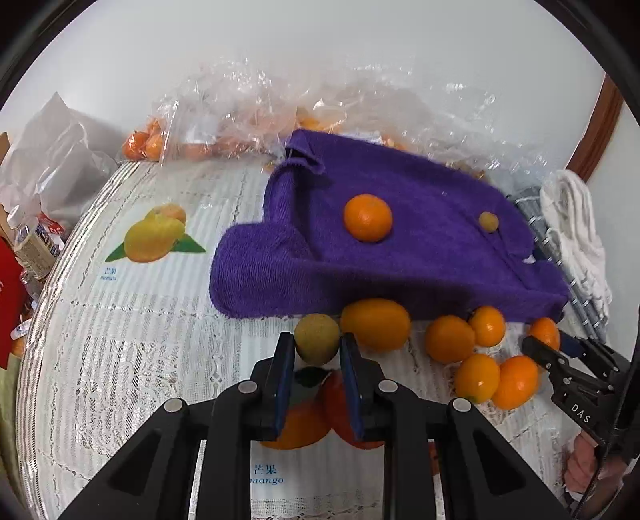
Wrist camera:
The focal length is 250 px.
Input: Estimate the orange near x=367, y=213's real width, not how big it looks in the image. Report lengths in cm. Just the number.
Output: 3.9
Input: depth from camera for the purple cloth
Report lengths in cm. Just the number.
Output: 12.6
